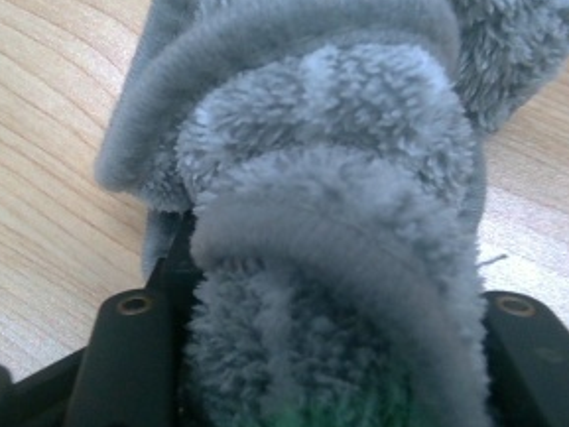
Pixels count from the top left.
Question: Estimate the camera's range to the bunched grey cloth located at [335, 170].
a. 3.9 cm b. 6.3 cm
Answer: b

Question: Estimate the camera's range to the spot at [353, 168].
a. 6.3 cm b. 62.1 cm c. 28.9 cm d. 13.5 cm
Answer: a

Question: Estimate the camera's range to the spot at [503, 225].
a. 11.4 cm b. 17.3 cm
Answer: a

